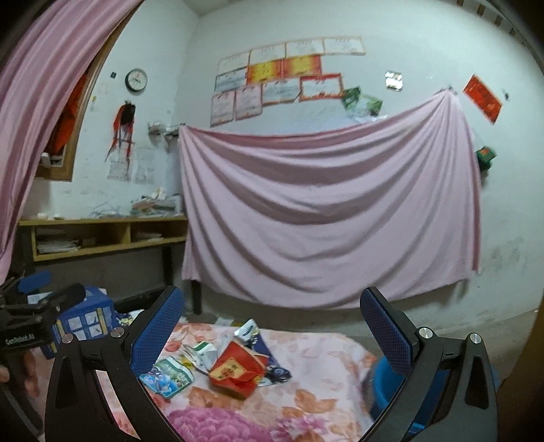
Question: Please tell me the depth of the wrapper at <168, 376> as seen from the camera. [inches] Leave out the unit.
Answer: 8.0

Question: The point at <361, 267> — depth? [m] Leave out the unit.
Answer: 0.968

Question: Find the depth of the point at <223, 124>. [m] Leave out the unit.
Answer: 1.294

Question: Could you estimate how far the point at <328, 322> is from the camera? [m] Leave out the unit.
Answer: 1.106

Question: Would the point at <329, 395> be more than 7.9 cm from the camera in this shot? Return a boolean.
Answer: True

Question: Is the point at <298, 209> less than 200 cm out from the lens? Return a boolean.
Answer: True

